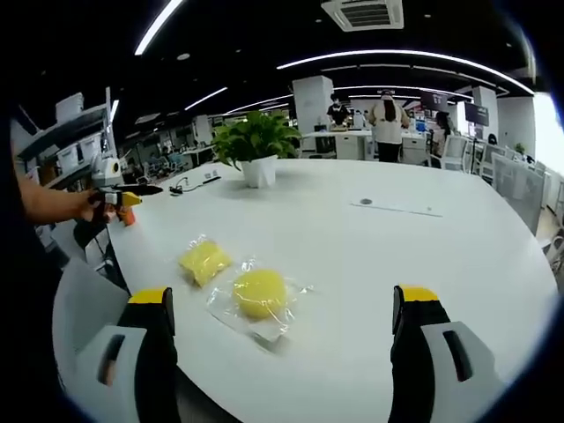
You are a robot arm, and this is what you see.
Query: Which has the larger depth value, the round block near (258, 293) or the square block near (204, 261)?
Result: The square block is farther.
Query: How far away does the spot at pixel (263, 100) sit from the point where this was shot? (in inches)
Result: Estimated at 223.5 inches.
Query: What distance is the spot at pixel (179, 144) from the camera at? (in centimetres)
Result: I'd say 568.5 centimetres.
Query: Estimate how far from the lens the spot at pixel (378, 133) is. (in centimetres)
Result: The spot at pixel (378, 133) sits about 218.8 centimetres away.
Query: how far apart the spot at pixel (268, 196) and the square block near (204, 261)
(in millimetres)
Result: Around 399 millimetres.
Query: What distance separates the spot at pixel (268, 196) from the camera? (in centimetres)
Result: 68.5 centimetres from the camera.
